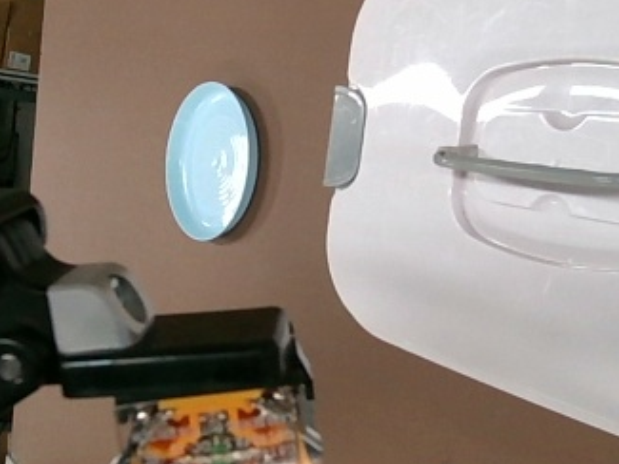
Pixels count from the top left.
Query: What's the as-the-crow-flies distance from the switch at (x=219, y=463) to pixel (x=543, y=124)?
Result: Roughly 26.4 centimetres
Query: I need to know: is pixel (x=591, y=4) over 16 centimetres from the camera?
Result: Yes
Query: How far are pixel (x=69, y=145) and pixel (x=402, y=206) from each other?
Result: Roughly 95.4 centimetres
Query: How far is the switch at (x=219, y=463) from where the picture was taken?
Result: Roughly 16.0 centimetres
Query: In this image, is pixel (x=69, y=145) over 61 centimetres away from the camera?
Result: Yes
Query: What's the z-distance of pixel (x=576, y=86) from the camera?
Result: Roughly 34.9 centimetres
